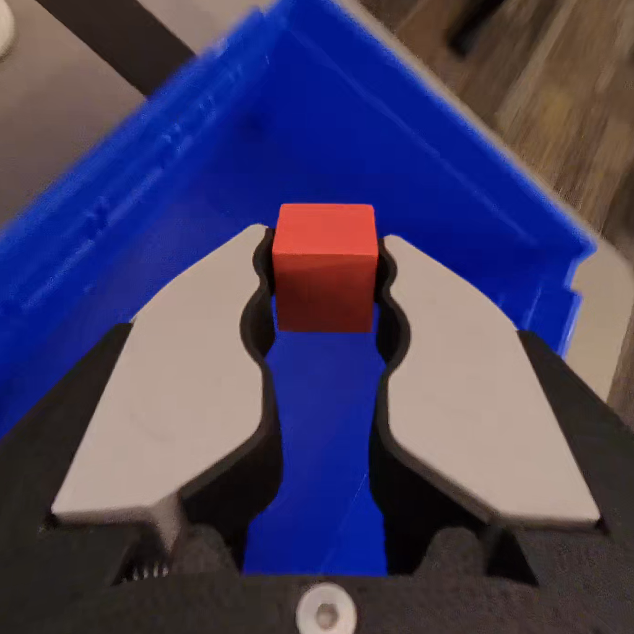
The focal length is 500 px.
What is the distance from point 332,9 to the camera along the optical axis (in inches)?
8.89

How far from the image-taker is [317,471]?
288 millimetres

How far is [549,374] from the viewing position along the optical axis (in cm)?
8.5

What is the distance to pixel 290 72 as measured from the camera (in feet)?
0.861

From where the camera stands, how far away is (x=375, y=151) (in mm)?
283

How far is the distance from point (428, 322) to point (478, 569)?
1.77 inches

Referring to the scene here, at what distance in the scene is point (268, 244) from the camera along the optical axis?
0.392 feet

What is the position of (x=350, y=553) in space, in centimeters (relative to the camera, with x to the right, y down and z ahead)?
(1.8, 12.0, 27.2)

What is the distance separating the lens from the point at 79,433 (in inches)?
2.99

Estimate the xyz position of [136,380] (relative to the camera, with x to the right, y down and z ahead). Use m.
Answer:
(-0.029, 0.010, 0.084)

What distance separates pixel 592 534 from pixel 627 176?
221.7cm

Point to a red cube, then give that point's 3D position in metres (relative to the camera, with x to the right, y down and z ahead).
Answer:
(324,265), at (0.002, -0.013, 0.117)

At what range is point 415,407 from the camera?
0.261ft

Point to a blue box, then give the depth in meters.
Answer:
[407, 124], 0.259 meters
